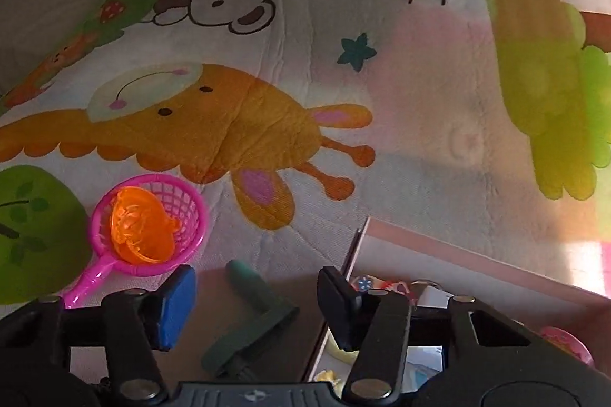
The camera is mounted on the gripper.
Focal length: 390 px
Q: Range to the orange toy near <139, 230>?
A: 0.258 m.
Q: What's the actual width across the orange toy near <139, 230>?
A: 0.047 m.
Q: i need the depth for the box near <481, 269>
A: 0.200 m.
